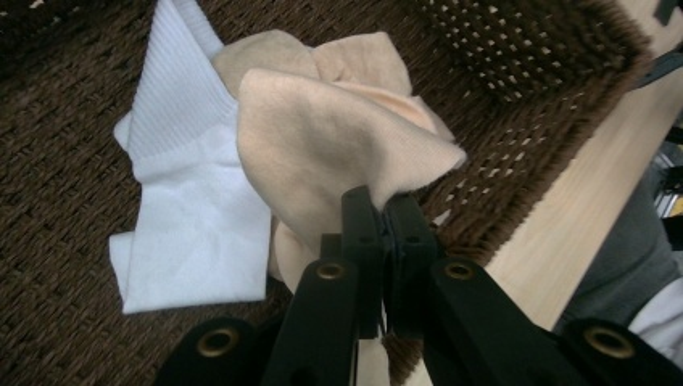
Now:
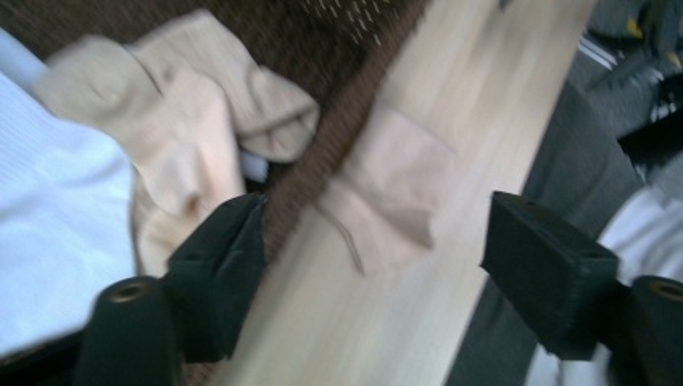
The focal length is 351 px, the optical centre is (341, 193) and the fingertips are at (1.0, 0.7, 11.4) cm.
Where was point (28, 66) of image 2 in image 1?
[212, 42]
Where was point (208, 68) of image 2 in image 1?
[373, 83]
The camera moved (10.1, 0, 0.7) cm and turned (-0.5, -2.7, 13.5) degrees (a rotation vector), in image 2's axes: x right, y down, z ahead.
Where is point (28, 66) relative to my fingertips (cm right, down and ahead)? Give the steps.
In image 1: (212, 42)
Lens distortion: small
With the camera's turn undone = (212, 42) rotated by (0.5, 2.7, -13.5) degrees = (199, 73)
Disparity in x = 199 - 28 = 171 px
Pixels from centre = 199 - 341 = -142 px
Depth = (focal length × move right - pixels from centre × move ahead) / disparity = (351 × 10.1 - (-142) × 0.7) / 171 = (3545.1 - (-99.4)) / 171 = 3644.5 / 171 = 21.3 cm
Right of the camera ≈ -19.2 cm
Down from the camera ≈ -7.8 cm
From the fingertips = (right, down, depth) - fingertips = (-19.2, -7.8, 21.3) - (1.0, 0.7, 11.4) = (-20.2, -8.5, 9.9) cm
Between the fingers? no
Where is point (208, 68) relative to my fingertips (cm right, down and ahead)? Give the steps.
In image 1: (373, 83)
Lens distortion: small
With the camera's turn undone = (373, 83) rotated by (0.5, 2.7, -13.5) degrees = (363, 73)
Disparity in x = 363 - 208 = 155 px
Pixels from centre = 363 - 341 = 22 px
Depth = (focal length × move right - pixels from centre × move ahead) / disparity = (351 × 10.1 - 22 × 0.7) / 155 = (3545.1 - 15.4) / 155 = 3529.7 / 155 = 22.8 cm
Right of the camera = (x - centre x) × depth / focal length = (208 - 341) × 22.8 / 351 = -8.6 cm
Down from the camera = (y - centre y) × depth / focal length = (68 - 193) × 22.8 / 351 = -8.1 cm
From the fingertips = (right, down, depth) - fingertips = (-8.6, -8.1, 22.8) - (1.0, 0.7, 11.4) = (-9.6, -8.8, 11.4) cm
Between the fingers? no
